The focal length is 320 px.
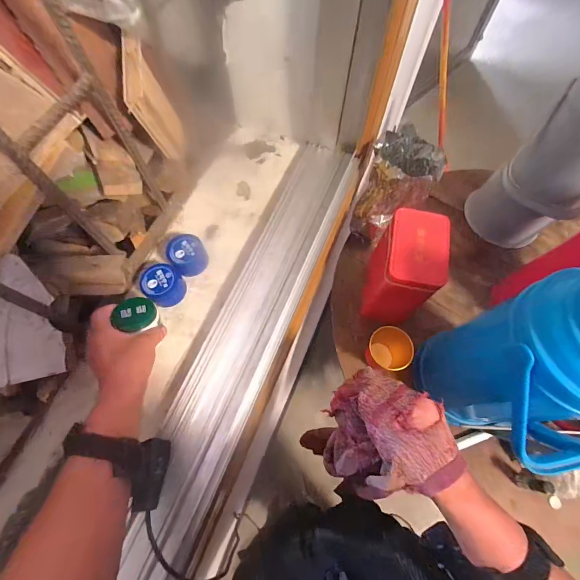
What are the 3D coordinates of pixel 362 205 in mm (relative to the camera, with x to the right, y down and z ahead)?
(153, -178, 681)

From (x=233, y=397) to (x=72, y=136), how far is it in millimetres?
447

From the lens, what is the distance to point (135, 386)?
1.300ft

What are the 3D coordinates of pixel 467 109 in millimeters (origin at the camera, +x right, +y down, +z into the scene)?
(1161, -1179, 2116)

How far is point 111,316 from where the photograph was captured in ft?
1.526

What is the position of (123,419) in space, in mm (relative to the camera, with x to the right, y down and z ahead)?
(-189, 148, 369)

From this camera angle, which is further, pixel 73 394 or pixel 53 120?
pixel 73 394

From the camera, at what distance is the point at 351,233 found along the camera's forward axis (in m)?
0.771

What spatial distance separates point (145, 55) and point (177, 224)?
25.8cm

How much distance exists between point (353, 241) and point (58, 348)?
0.606 meters

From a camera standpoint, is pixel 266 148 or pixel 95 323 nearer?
pixel 95 323

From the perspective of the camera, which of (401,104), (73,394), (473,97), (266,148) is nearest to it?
(73,394)

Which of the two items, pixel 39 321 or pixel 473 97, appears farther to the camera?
pixel 473 97

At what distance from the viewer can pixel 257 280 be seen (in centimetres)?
52.2

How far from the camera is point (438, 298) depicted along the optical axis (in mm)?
699

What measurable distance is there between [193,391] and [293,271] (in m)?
0.235

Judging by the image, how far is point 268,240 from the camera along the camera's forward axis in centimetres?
55.8

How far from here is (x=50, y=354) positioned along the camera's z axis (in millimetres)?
453

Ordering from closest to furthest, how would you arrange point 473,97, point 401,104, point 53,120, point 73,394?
point 53,120 → point 73,394 → point 401,104 → point 473,97

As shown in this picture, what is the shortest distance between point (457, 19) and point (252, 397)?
2.412 metres

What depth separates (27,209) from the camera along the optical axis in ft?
1.226

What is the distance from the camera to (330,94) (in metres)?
0.536

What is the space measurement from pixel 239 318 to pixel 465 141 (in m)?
2.419
